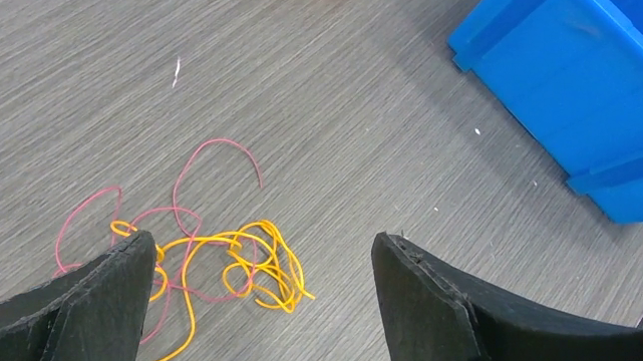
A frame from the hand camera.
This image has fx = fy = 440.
[request] left or right for the blue bin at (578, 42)
[reply] right
[request] How far does the hand need to go straight ahead to be even with the blue bin?
[reply] roughly 17.1 cm
